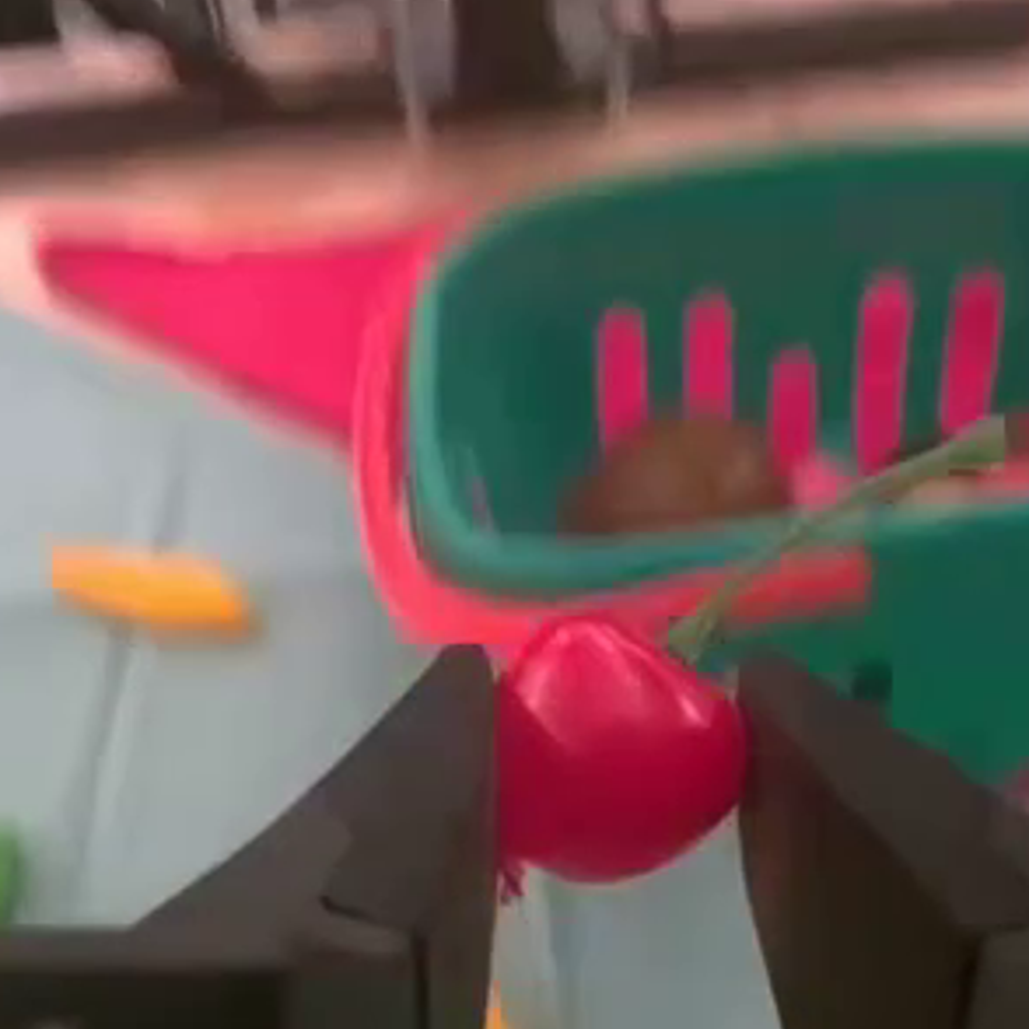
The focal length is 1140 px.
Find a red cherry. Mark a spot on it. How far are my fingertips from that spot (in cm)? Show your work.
Where the fingertips would meet: at (609, 735), depth ≈ 10.9 cm
Red cherry: at (603, 761), depth ≈ 9.3 cm
Forward = object depth - fingertip depth = 9.3 - 10.9 = -1.6 cm
Right of the fingertips ≈ -0.2 cm
Down from the fingertips ≈ -0.1 cm
Straight-line distance = √(forward² + right² + down²) = √((-1.6)² + (-0.2)² + (-0.1)²) = 1.6 cm
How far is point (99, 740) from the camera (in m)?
0.303
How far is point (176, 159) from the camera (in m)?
0.618
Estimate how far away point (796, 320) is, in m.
0.333
